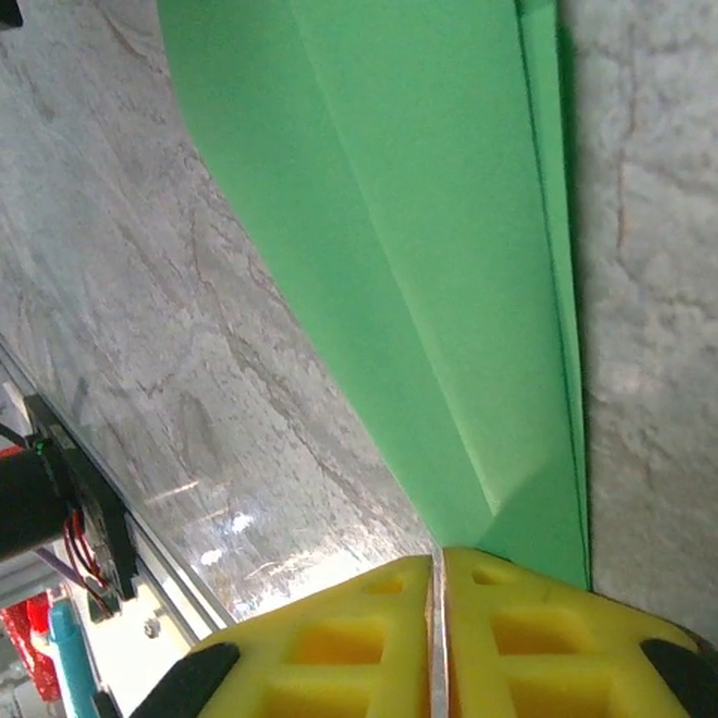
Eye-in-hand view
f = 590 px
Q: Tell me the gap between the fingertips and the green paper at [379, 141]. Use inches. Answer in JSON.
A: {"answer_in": 2.6}
